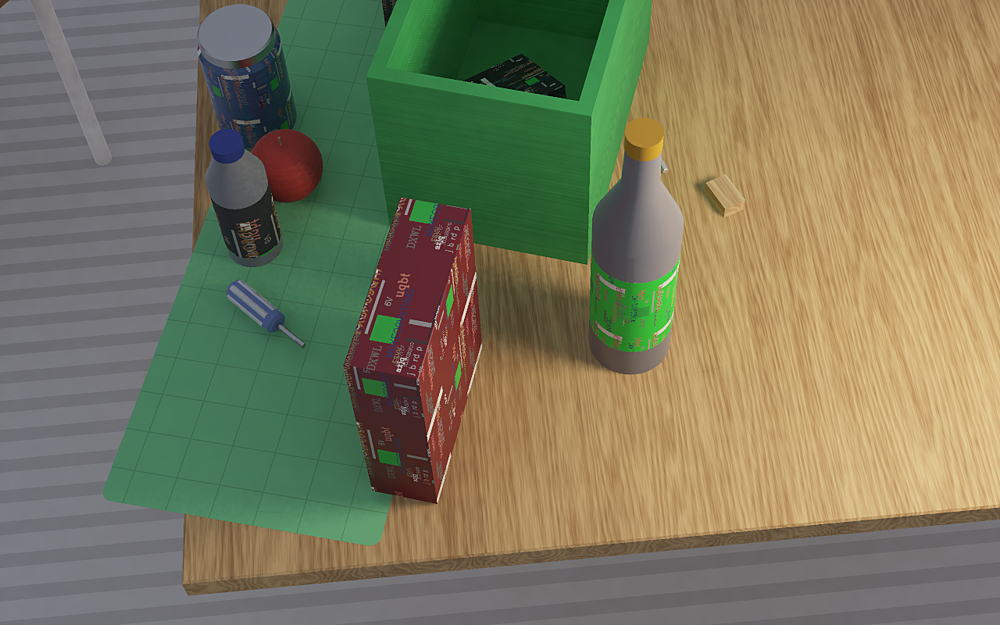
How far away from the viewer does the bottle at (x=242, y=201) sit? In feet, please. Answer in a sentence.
From the viewpoint of this photo, the bottle at (x=242, y=201) is 4.6 feet away.
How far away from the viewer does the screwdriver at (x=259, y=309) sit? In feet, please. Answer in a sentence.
From the viewpoint of this photo, the screwdriver at (x=259, y=309) is 4.7 feet away.
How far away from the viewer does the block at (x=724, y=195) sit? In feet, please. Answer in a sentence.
From the viewpoint of this photo, the block at (x=724, y=195) is 4.9 feet away.
